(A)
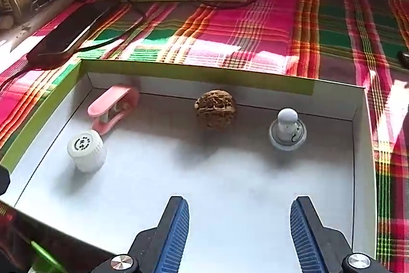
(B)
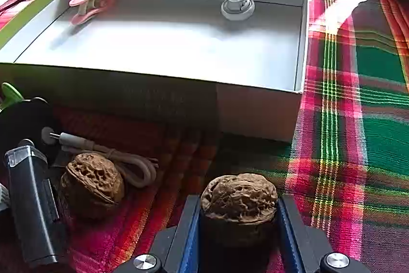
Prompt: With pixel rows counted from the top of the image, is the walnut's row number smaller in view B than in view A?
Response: no

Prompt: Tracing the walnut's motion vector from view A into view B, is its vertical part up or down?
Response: down

